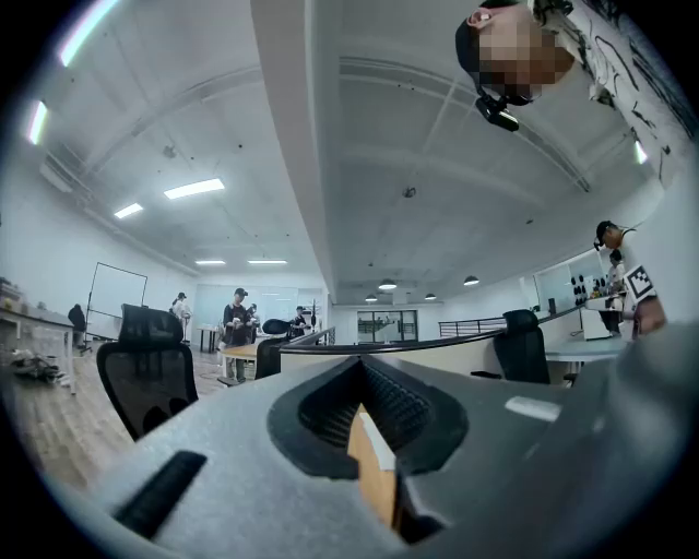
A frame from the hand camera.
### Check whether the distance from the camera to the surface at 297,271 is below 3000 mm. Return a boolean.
false

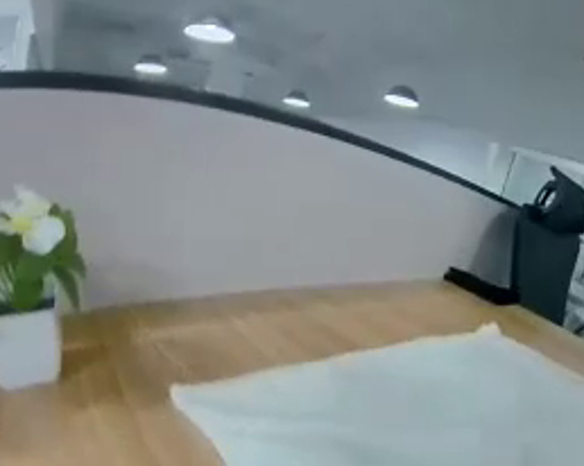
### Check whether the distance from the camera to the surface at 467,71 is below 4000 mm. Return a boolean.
false

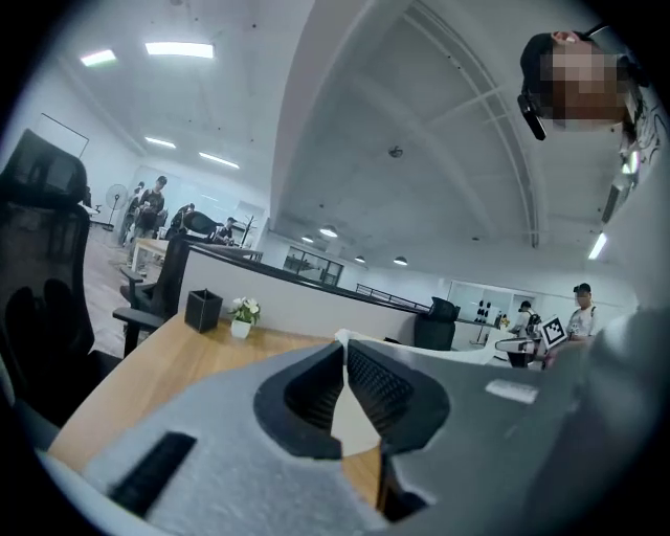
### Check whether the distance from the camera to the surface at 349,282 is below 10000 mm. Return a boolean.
true

